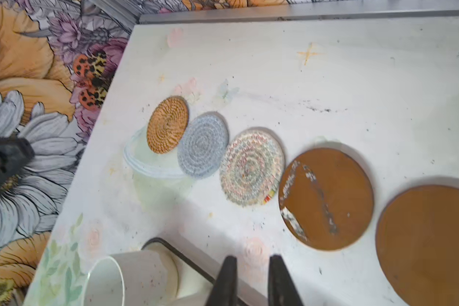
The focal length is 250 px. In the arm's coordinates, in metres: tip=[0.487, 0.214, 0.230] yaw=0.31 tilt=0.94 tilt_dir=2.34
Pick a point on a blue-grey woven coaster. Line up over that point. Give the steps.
Blue-grey woven coaster: pixel (205, 137)
Spot straight below the gripper: (350, 239)
Offset right in the image ≈ -0.214 m
Offset up in the image ≈ 0.142 m
Image right, in the arm's axes = (cos(yaw), sin(yaw)) = (cos(0.31), sin(0.31)) = (0.952, 0.305)
Image up, in the arm's axes = (-sin(yaw), cos(yaw)) = (-0.305, 0.952)
Move = offset right × image right + offset up × image up = -0.214 × (0.952, 0.305) + 0.142 × (-0.305, 0.952) = (-0.247, 0.070) m
Target = tip + move = (0.487, 0.214) + (-0.247, 0.070) = (0.240, 0.284) m
Distance to move = √((-0.247)² + 0.070²) = 0.257 m
Lined up before moving (within 0.02 m)? 0.257 ≥ 0.02, so no
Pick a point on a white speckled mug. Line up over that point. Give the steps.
White speckled mug: pixel (132, 281)
Spot straight below the gripper: (350, 239)
Offset right in the image ≈ -0.247 m
Offset up in the image ≈ -0.047 m
Image right, in the arm's axes = (cos(yaw), sin(yaw)) = (cos(0.31), sin(0.31)) = (0.952, 0.305)
Image up, in the arm's axes = (-sin(yaw), cos(yaw)) = (-0.305, 0.952)
Move = offset right × image right + offset up × image up = -0.247 × (0.952, 0.305) + (-0.047) × (-0.305, 0.952) = (-0.221, -0.120) m
Target = tip + move = (0.487, 0.214) + (-0.221, -0.120) = (0.266, 0.094) m
Distance to move = √((-0.221)² + (-0.120)²) = 0.251 m
Lined up before moving (within 0.02 m)? 0.251 ≥ 0.02, so no
